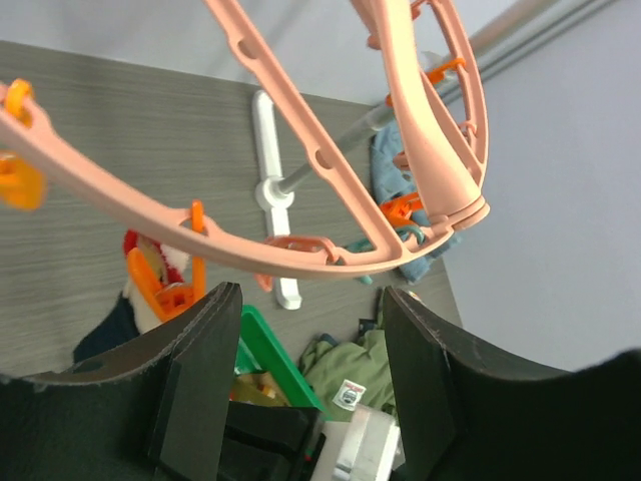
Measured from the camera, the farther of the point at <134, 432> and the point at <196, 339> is the point at <196, 339>.
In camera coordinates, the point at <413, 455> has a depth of 0.102 m.
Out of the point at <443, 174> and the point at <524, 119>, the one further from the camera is the point at <524, 119>.
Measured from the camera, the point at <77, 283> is 0.447 m away.
